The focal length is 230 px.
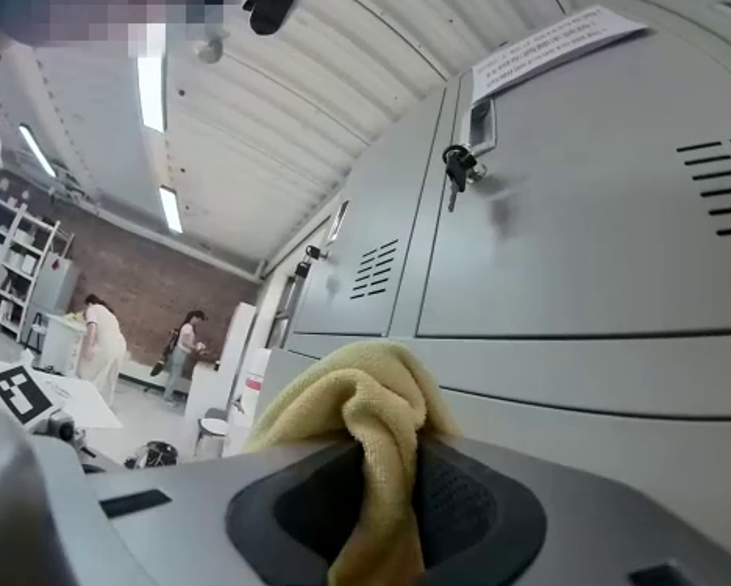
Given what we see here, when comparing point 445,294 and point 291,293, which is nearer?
point 445,294

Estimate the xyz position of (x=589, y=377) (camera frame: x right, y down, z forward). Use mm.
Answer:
(92, 34, 69)

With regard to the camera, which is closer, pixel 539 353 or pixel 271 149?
pixel 539 353

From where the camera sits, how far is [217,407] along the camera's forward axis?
3148mm

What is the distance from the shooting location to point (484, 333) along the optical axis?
0.121 m

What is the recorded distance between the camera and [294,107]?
4.891 feet

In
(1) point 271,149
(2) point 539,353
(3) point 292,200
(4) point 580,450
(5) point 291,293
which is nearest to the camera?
(4) point 580,450

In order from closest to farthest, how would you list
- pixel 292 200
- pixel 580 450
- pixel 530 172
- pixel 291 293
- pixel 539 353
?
pixel 580 450, pixel 539 353, pixel 530 172, pixel 292 200, pixel 291 293

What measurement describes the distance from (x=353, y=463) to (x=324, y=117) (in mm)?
2019

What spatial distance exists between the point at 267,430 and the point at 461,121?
1.120ft

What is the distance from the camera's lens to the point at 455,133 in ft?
0.773

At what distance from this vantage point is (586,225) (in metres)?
0.092

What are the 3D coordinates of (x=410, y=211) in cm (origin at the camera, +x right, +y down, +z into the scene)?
(4.6, -8.7, 24.3)

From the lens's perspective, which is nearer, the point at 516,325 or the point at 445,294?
the point at 516,325

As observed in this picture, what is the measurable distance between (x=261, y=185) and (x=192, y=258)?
9.301 ft

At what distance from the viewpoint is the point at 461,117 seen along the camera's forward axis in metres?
0.240

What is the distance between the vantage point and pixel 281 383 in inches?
12.21

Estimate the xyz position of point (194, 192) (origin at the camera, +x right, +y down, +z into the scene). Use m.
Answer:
(-2.350, -1.387, 2.814)

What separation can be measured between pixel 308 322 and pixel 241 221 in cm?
362.6

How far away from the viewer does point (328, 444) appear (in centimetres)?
8.1

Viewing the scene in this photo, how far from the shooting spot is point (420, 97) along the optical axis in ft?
4.071

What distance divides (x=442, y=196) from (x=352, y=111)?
1731 millimetres

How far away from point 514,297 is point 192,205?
13.909 ft
